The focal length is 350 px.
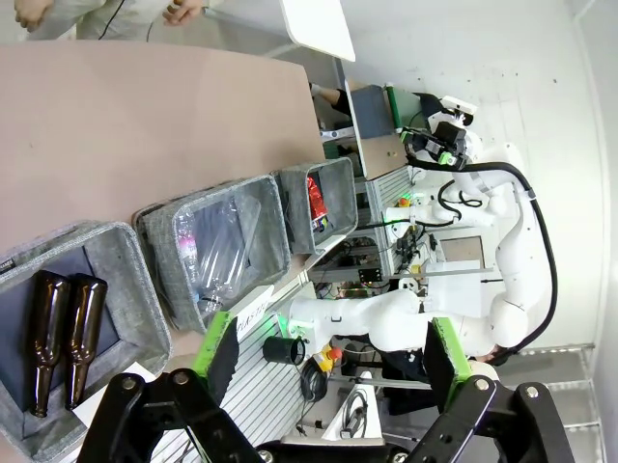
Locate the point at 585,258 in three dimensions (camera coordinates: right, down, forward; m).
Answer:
(2.648, 0.214, 2.605)

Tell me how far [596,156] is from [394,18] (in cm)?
216.9

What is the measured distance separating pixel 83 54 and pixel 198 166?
317mm

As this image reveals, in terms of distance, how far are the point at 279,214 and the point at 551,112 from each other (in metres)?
2.869

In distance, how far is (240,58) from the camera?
0.790 m

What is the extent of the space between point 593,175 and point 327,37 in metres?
2.683

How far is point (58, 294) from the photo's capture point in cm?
35.8

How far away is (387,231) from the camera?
80.62 inches

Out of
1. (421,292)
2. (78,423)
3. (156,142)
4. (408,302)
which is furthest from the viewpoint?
(421,292)

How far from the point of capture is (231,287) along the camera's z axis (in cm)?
69.7

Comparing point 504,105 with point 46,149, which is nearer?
point 46,149

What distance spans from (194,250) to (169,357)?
0.605 feet

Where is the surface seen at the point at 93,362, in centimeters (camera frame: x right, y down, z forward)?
(-32.0, 18.7, 42.8)

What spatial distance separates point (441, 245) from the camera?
10.306 feet

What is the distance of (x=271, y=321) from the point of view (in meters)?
1.049

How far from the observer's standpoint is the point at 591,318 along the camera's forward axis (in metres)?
2.734

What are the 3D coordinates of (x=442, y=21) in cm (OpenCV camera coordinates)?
(113.7, -182.7, 243.2)

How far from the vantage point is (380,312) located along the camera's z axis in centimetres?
96.1

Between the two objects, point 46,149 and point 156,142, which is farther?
point 156,142

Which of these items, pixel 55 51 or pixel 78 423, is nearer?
pixel 78 423

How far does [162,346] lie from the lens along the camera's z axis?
47.3cm

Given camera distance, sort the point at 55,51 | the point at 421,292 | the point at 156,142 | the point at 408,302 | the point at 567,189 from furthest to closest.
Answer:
the point at 567,189 → the point at 421,292 → the point at 408,302 → the point at 156,142 → the point at 55,51

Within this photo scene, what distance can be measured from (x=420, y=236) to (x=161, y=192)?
90.24 inches
